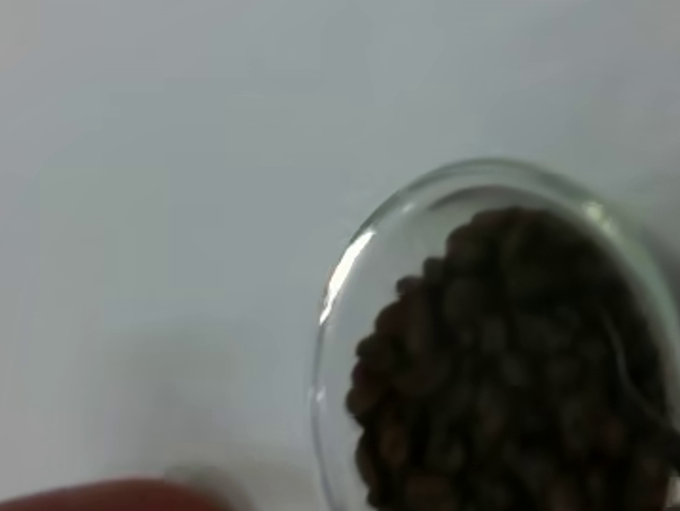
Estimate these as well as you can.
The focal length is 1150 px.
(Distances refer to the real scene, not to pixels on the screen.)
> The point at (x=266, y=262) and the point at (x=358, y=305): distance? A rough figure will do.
0.14 metres.
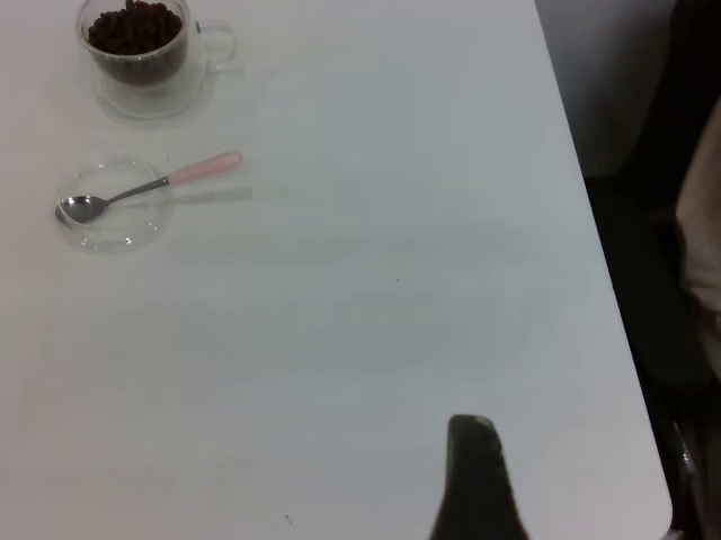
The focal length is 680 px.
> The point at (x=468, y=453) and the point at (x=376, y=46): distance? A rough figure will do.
0.59 metres.
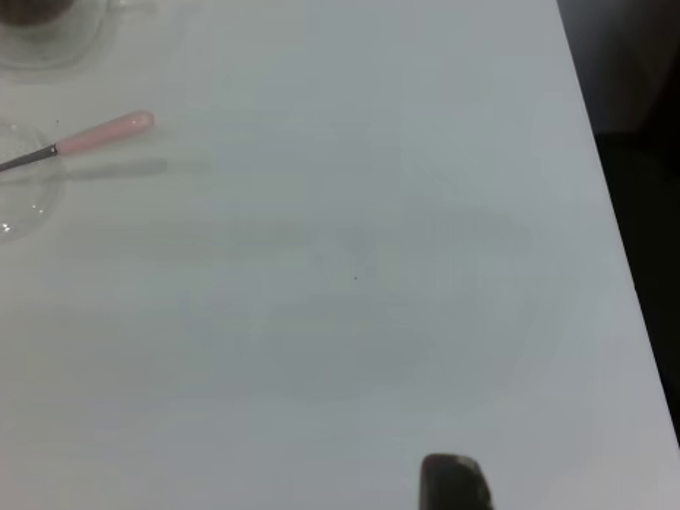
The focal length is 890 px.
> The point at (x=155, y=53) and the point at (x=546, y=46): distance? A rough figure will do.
0.27 metres.
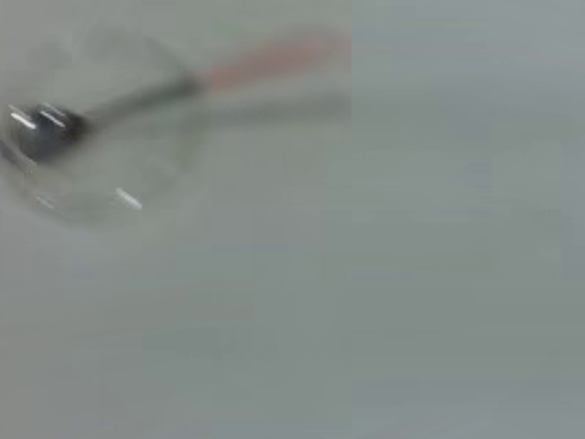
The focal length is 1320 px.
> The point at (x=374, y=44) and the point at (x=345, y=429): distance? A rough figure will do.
0.17 metres.
